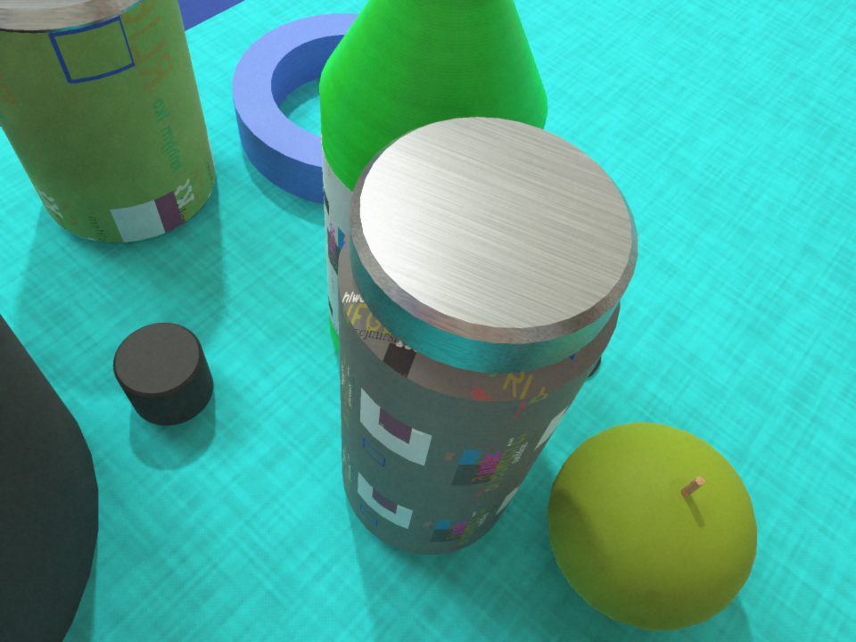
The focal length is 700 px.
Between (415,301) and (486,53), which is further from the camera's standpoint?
(486,53)

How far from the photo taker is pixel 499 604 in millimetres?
235

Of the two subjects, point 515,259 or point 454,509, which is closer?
point 515,259

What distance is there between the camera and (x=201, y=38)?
37.5 cm

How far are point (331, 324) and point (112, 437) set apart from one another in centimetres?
8.9

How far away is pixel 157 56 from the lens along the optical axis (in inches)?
9.42

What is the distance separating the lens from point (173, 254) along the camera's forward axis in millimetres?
298

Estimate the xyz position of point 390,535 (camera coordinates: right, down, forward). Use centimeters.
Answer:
(-1.2, 7.0, 22.6)

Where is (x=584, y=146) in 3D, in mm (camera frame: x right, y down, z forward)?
(81, -90, 359)

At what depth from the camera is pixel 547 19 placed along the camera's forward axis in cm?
41.5

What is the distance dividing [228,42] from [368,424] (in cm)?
28.7

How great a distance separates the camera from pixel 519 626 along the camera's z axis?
232 mm

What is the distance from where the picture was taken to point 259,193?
1.053ft

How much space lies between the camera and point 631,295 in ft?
1.018

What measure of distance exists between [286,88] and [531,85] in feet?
0.684

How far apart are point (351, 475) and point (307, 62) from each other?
23.1cm

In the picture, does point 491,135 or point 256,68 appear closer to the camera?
point 491,135
